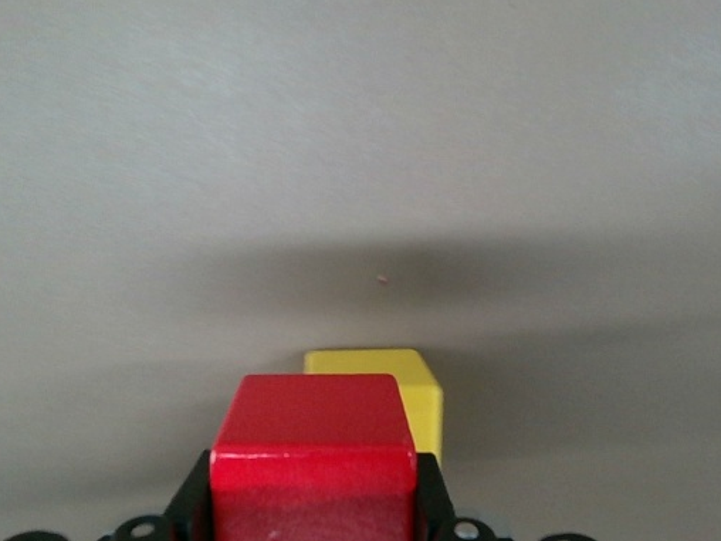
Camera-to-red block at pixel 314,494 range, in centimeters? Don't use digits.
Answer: Thirteen centimetres.
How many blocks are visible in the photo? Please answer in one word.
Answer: Two
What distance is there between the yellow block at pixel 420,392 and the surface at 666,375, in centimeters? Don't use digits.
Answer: Thirteen centimetres.
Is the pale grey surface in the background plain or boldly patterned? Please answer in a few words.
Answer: Plain, with soft shadows
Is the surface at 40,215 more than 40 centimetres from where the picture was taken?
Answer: No.
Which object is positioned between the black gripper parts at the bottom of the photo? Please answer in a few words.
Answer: The red block
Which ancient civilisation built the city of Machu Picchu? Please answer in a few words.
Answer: The Inca civilisation
